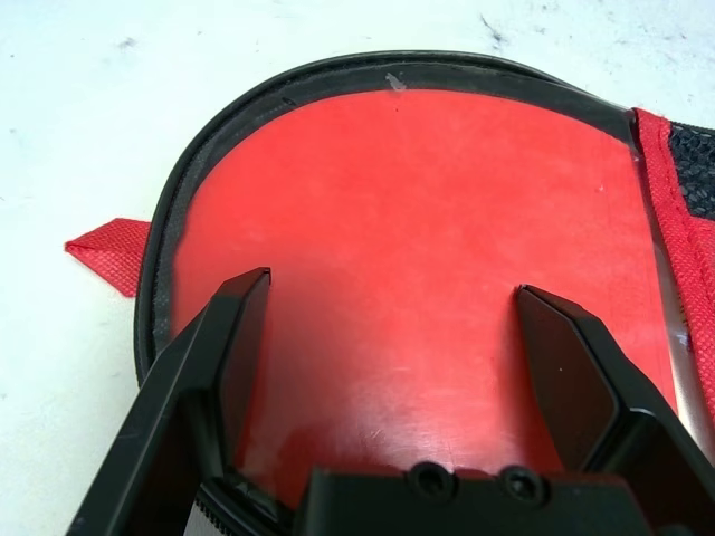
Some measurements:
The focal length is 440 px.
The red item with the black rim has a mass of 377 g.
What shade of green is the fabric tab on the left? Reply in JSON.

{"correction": "The fabric tab on the left is red, not green."}

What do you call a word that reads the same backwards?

A palindrome

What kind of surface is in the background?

A white, slightly scuffed surface

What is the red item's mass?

The red item's mass is 377 g.

depth from camera for point x=308, y=453
Tell me briefly.

Around 11.3 centimeters.

Distance of point x=329, y=367 from the lens? Tell me briefly.

I'd say 12.4 centimeters.

Give me the range from the camera to point x=156, y=504. Tell me briefly.

It's 6.8 centimeters away.

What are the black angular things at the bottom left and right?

Gripper fingers

Distance of the spot at x=425, y=269 from the lens? Tell me briefly.

Around 13.9 centimeters.

